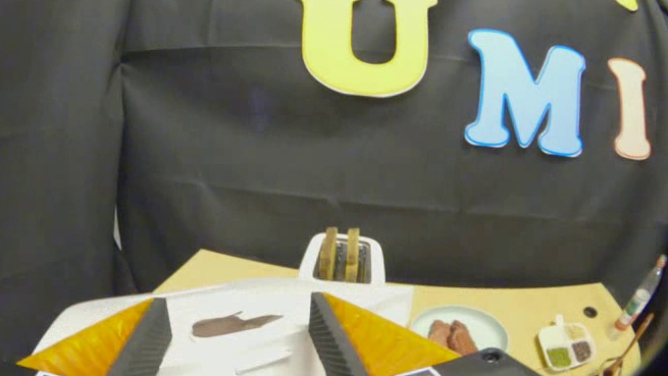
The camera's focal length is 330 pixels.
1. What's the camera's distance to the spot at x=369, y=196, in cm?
Close to 69.5 cm.
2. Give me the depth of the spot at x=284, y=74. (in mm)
Roughly 629 mm.
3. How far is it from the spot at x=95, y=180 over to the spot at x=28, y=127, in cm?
approx 26.7 cm
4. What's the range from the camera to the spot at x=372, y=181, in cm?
The depth is 68.5 cm.
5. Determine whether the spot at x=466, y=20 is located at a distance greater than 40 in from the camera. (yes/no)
no
